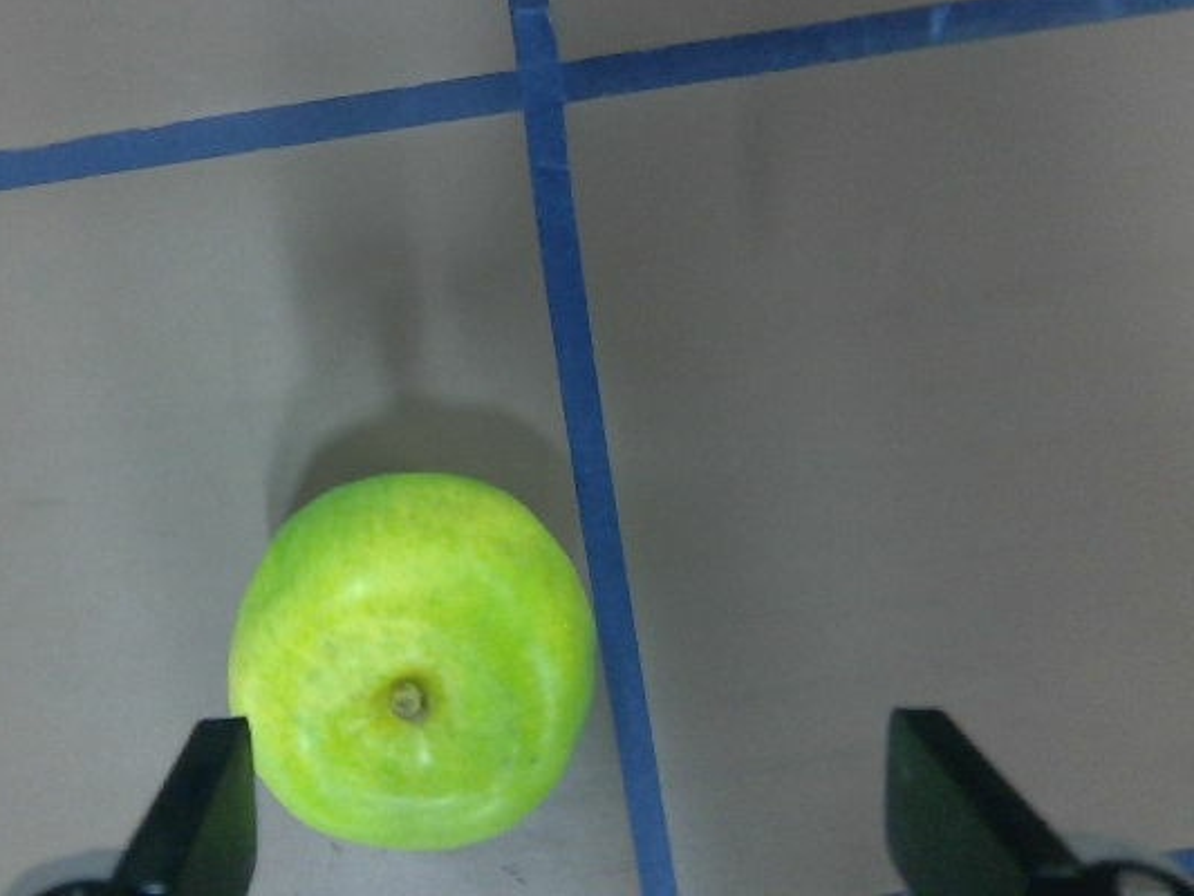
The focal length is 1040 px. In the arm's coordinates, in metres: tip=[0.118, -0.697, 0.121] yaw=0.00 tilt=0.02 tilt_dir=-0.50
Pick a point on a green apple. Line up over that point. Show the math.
Green apple: at (415, 655)
Going straight down, the gripper lands at: (540, 606)
Error right in the picture ≈ -0.026 m
Error up in the picture ≈ -0.008 m
Picture right, in the arm's axes = (cos(yaw), sin(yaw)) = (cos(0.00), sin(0.00)) = (1.000, 0.000)
Picture up, in the arm's axes = (-sin(yaw), cos(yaw)) = (0.000, 1.000)
Move = error right × picture right + error up × picture up = -0.026 × (1.000, 0.000) + (-0.008) × (0.000, 1.000) = (-0.026, -0.008) m
Goal = tip + move = (0.118, -0.697) + (-0.026, -0.008) = (0.092, -0.705) m
Distance to move = √((-0.026)² + (-0.008)²) = 0.027 m
Lined up before the move (within 0.02 m)? 0.027 ≥ 0.02, so no
